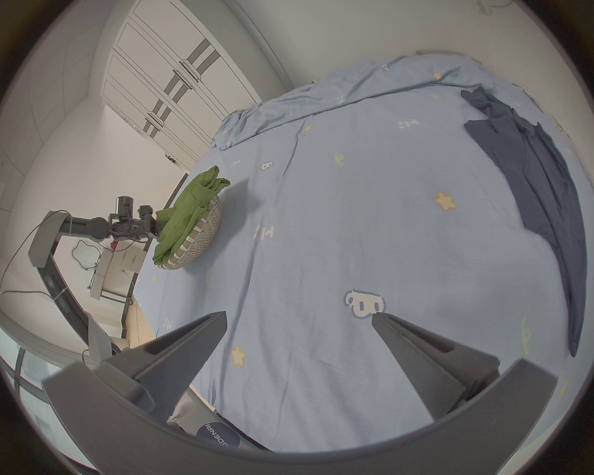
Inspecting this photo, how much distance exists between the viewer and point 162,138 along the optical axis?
1.37 meters

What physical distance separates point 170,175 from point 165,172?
0.13 meters

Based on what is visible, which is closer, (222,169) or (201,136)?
(222,169)

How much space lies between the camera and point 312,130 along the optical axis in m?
0.45

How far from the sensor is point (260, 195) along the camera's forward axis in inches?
15.83

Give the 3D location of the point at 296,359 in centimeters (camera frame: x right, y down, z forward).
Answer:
(-0.1, 17.3, 19.3)

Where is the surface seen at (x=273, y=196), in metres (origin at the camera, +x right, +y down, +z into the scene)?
(-0.057, -0.099, 0.376)

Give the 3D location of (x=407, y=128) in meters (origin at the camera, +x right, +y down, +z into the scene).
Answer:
(0.261, -0.257, 0.285)

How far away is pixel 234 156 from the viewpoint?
65.4cm

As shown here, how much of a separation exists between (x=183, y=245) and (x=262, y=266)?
205 mm

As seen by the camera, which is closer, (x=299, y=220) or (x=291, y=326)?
(x=291, y=326)

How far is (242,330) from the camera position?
25.2cm

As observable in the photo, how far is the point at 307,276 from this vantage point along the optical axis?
0.25m

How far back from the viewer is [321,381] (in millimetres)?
165

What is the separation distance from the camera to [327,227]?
271 millimetres

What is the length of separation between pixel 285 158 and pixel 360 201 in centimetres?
27.8

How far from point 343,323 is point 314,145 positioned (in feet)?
1.38

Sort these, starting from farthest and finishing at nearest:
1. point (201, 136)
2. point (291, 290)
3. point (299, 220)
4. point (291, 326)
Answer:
point (201, 136), point (299, 220), point (291, 290), point (291, 326)

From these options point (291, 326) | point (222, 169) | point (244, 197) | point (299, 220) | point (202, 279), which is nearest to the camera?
point (291, 326)

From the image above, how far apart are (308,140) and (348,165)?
7.60 inches

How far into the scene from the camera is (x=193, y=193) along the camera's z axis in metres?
0.34

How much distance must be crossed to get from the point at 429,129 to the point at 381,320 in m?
0.43
